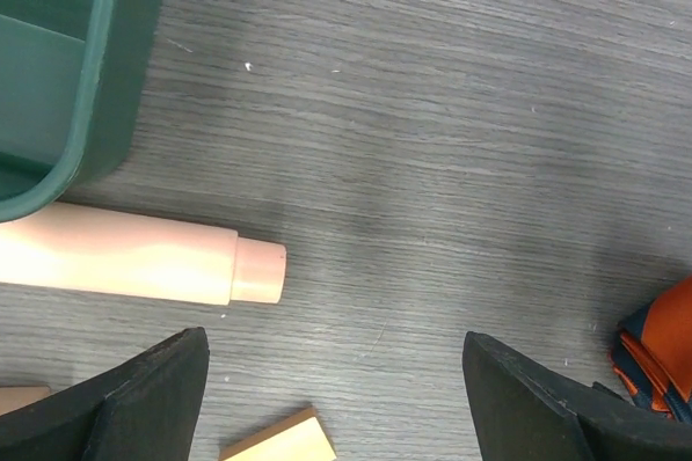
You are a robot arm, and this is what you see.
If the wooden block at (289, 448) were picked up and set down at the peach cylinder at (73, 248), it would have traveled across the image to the left.
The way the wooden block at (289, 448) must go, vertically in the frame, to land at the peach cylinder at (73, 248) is up.
